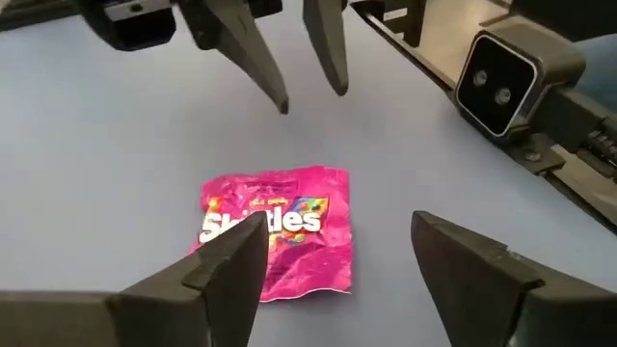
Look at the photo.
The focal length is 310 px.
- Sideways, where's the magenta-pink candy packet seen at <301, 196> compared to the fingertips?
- left 1.5 cm
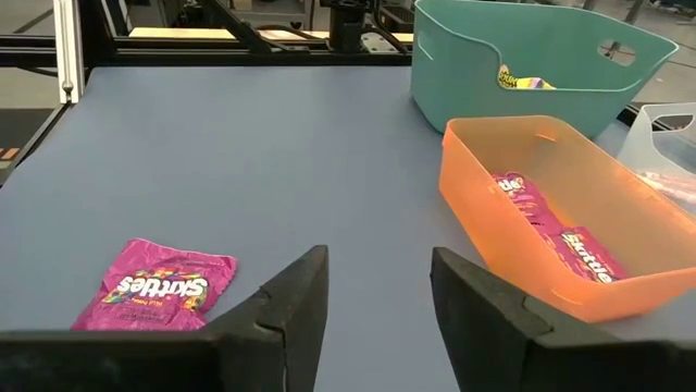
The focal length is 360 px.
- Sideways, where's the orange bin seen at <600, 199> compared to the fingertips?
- right 20.2 cm
